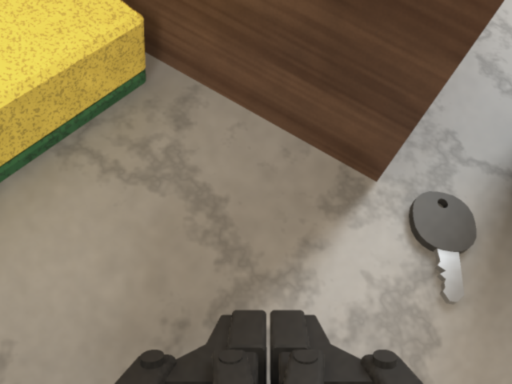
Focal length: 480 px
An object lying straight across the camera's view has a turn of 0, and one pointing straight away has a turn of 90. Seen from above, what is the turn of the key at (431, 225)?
roughly 84 deg

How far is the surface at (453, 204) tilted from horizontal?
roughly 0 deg

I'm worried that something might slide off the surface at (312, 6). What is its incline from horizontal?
roughly 90 deg

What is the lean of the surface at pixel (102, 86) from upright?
roughly 0 deg

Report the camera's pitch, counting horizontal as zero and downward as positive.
roughly 58 deg

